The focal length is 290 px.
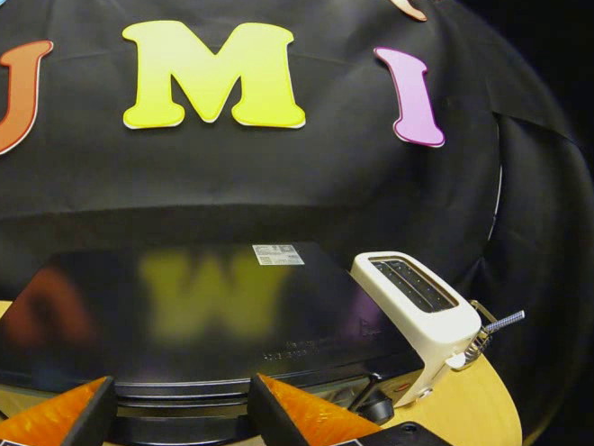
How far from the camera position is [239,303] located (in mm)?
199

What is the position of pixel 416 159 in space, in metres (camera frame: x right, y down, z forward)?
(0.293, -0.173, 0.624)

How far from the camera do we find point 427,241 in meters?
0.677

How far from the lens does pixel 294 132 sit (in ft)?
1.762

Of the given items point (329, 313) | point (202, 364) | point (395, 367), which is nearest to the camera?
point (202, 364)

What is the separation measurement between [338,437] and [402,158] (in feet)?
2.087

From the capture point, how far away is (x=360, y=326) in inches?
7.78

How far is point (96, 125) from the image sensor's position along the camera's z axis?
1.303 ft

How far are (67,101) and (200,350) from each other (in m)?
0.532

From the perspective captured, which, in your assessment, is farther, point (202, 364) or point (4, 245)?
point (4, 245)

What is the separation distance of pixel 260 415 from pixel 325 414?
0.033 meters

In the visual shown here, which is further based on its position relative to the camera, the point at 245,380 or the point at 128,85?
the point at 128,85

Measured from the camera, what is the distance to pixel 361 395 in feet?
0.510

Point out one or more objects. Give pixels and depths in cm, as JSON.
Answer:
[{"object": "white two-slot toaster", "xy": [418, 306], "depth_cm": 29.6}, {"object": "glossy black electric oven", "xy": [190, 323], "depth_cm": 16.6}]

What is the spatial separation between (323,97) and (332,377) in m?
0.560

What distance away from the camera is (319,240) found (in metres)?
0.613

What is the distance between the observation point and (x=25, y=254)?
1.252 ft

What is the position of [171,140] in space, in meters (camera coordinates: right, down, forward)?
(-0.206, -0.174, 0.457)
